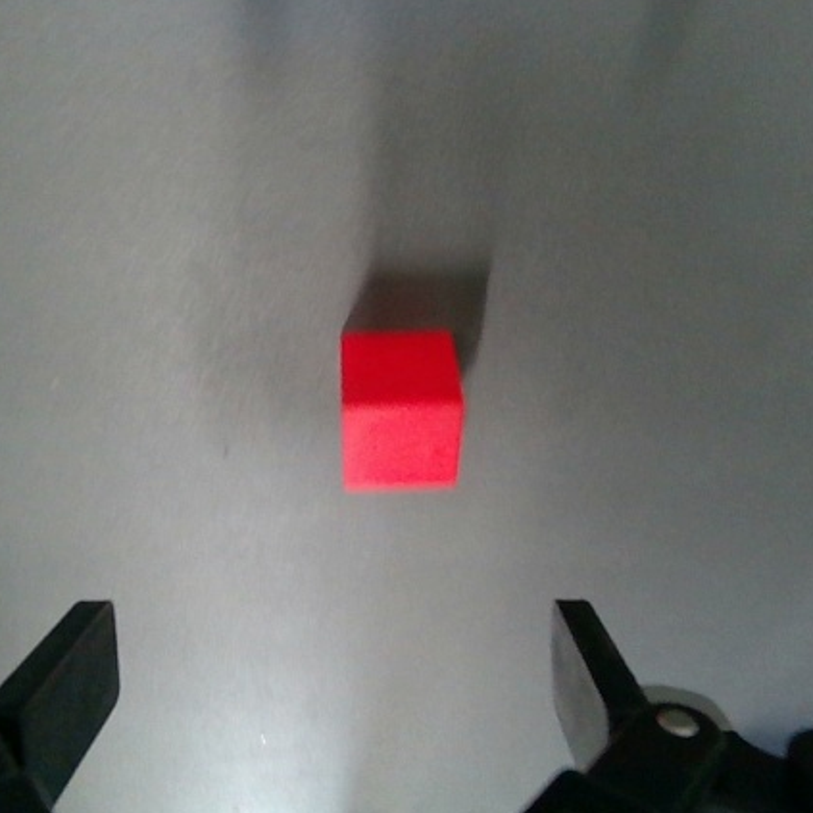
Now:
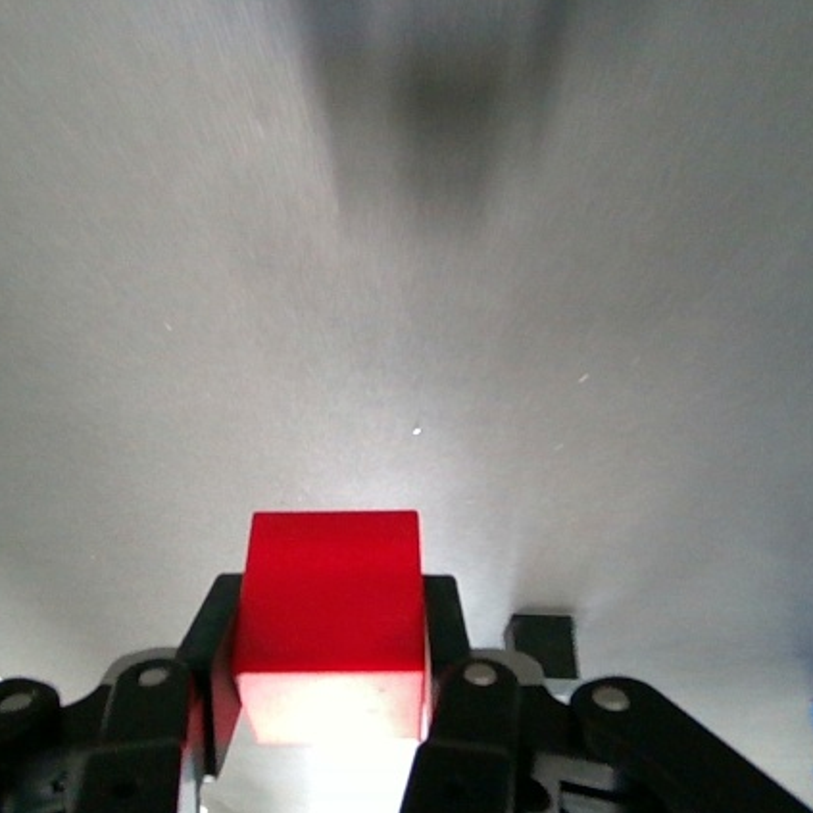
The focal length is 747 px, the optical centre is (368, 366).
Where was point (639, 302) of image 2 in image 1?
[373, 694]
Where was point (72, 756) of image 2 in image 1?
on the gripper
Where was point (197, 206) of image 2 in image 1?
[136, 653]
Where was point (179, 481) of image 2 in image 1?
[101, 770]
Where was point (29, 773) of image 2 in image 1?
on the gripper
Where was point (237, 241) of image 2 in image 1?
[156, 665]
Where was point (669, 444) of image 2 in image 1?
[411, 755]
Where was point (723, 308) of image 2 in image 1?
[418, 697]
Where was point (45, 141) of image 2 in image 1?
hidden
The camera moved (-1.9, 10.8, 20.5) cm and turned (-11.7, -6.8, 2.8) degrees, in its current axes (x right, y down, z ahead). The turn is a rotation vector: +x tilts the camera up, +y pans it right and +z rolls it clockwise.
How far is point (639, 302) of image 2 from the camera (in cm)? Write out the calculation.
Match in image 1: (373, 694)
Lens distortion: small
Without the rotation = (373, 694) rotated by (11.7, 6.8, -2.8) degrees = (471, 524)
Parallax in y = 524 - 302 = 222 px
Pixels from centre = 524 - 366 = 158 px
Depth = (focal length * move down - pixels from centre * move ahead) / parallax = (747 * 10.8 - 158 * 20.5) / 222 = (8067.6 - 3239) / 222 = 4828.6 / 222 = 21.8 cm
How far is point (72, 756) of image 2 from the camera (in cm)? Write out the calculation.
Match in image 1: it moves with the camera, so can't triangulate
Depth by eye: about 10.6 cm
